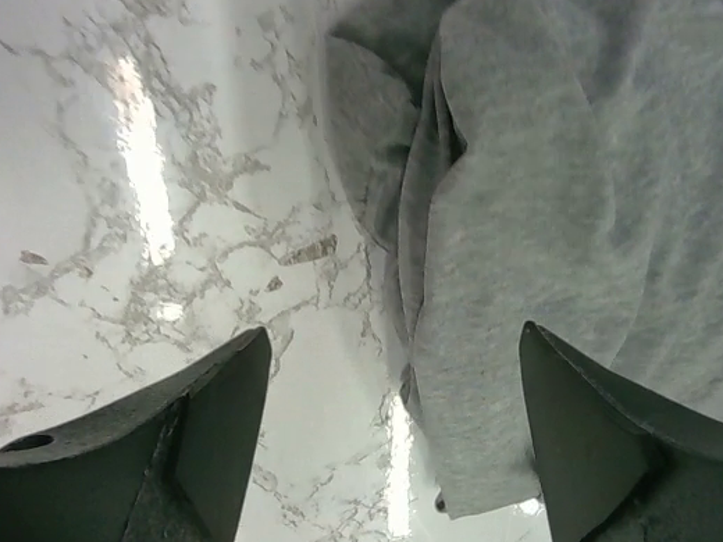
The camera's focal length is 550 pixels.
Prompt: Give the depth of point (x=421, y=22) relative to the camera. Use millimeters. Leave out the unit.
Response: 197

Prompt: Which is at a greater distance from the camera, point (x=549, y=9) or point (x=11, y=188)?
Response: point (x=11, y=188)

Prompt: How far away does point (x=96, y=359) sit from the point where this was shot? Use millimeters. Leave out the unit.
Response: 241

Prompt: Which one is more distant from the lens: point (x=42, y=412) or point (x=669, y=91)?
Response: point (x=42, y=412)

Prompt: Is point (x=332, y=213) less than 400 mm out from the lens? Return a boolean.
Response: True

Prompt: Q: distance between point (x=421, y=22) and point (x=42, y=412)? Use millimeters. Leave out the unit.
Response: 229

